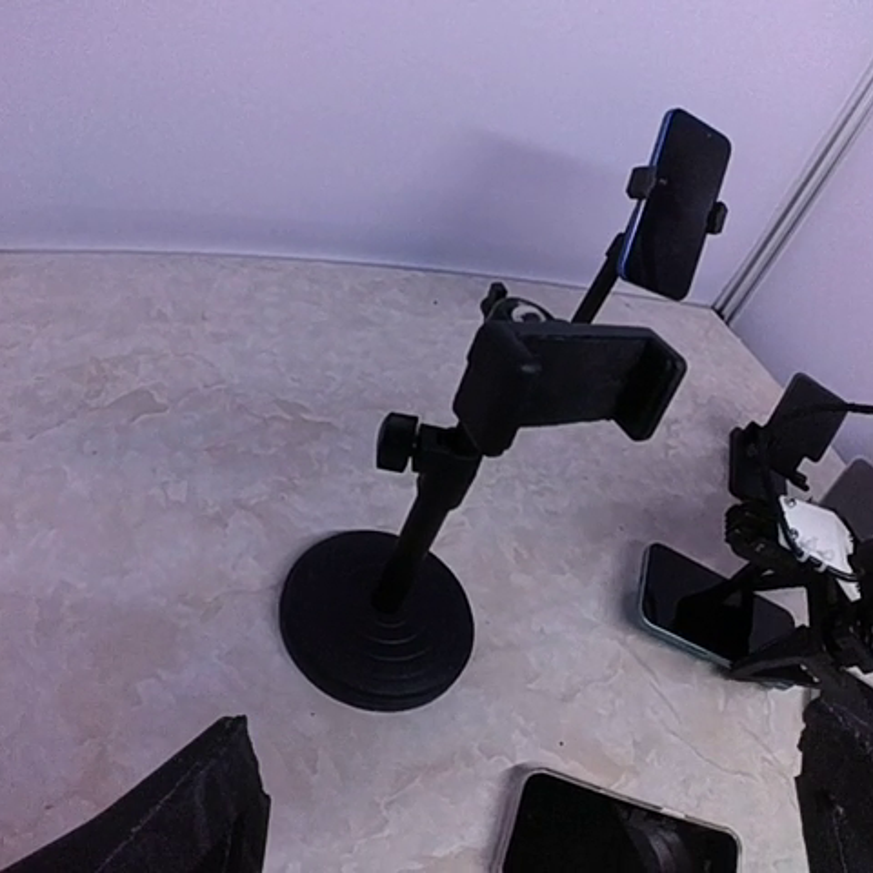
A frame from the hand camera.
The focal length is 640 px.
The lateral move that lines the hand up with the dark phone at <668, 228> is 11.4 centimetres to the right.
In the end effector frame, the vertical misalignment between the approach axis and the dark phone at <668, 228> is 2.6 centimetres up.
The fingertips would come level with the dark phone at <668, 228> after a forward move of 43.1 centimetres.
